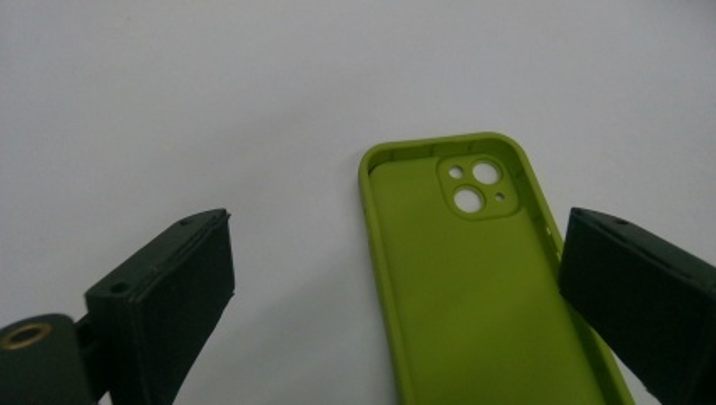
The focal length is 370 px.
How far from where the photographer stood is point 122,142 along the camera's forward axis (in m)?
0.174

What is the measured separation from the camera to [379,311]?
14.2 centimetres

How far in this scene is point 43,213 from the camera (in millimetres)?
155

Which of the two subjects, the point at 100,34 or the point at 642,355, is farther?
the point at 100,34

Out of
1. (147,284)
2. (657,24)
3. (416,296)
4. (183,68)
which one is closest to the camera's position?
(147,284)

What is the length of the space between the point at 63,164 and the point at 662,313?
0.718 feet

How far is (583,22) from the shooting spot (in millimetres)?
230

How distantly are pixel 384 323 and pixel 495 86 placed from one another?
0.142 m

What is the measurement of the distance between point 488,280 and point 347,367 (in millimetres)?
65

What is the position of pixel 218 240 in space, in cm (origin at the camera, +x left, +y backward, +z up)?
(3.2, -8.4, -0.9)

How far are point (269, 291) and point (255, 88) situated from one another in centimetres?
10.9

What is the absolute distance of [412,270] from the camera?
0.485 feet

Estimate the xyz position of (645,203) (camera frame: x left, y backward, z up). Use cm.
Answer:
(-13.4, -17.0, 0.0)

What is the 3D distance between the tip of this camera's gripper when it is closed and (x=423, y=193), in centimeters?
5.5

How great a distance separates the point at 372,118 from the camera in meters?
0.187

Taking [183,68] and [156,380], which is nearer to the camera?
[156,380]

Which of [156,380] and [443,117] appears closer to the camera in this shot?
[156,380]

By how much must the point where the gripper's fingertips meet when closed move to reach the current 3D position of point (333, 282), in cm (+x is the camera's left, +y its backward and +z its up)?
(2.0, -3.3, -2.5)

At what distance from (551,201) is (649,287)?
0.106 m

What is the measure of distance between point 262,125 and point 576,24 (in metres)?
0.205

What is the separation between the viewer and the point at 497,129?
0.187 metres

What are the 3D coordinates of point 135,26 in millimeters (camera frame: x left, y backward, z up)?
(130, -212, 103)

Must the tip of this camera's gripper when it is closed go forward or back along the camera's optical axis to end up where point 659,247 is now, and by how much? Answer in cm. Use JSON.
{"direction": "back", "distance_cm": 4.3}

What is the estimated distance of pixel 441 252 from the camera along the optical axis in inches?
5.98

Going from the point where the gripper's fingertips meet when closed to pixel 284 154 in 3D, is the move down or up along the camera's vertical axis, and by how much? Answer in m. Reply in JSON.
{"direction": "up", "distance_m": 0.030}

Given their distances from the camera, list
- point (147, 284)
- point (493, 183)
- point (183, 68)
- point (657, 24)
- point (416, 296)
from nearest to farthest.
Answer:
point (147, 284) < point (416, 296) < point (493, 183) < point (183, 68) < point (657, 24)

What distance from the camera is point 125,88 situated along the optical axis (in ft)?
0.622
